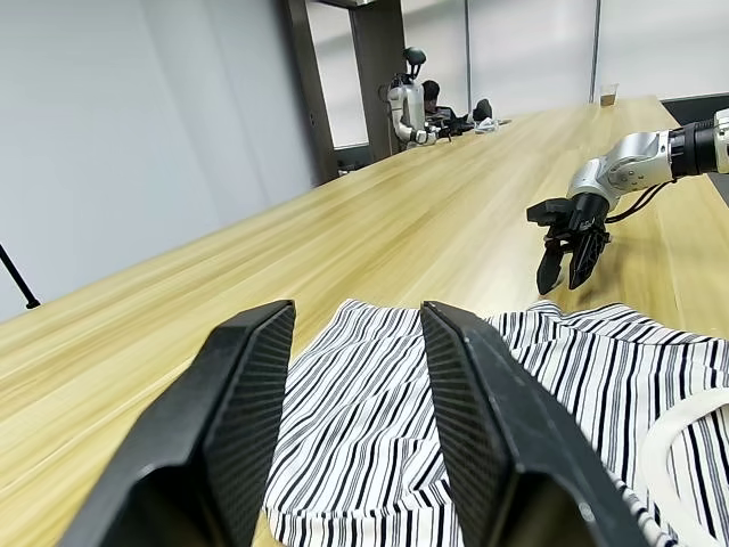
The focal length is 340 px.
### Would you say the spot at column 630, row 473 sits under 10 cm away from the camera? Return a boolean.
false

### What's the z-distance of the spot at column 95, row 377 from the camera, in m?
0.457 m

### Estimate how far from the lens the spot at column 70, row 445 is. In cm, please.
35.5 cm

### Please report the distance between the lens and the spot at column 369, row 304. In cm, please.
48.6 cm

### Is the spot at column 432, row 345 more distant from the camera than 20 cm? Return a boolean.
false

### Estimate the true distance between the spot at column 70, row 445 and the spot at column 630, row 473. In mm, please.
509 mm

